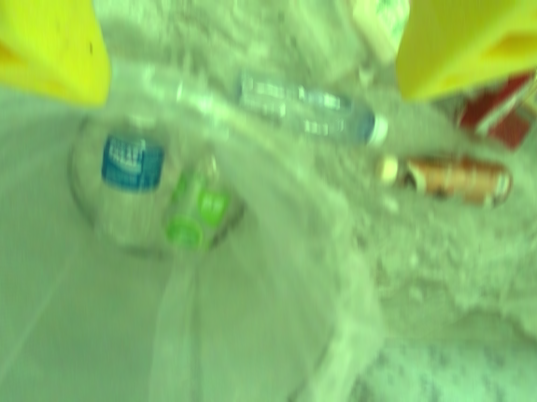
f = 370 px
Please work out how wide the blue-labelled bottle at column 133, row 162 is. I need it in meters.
Just about 0.054 meters.
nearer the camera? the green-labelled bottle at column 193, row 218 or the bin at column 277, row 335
The bin.
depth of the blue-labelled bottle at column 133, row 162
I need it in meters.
About 0.373 meters from the camera.
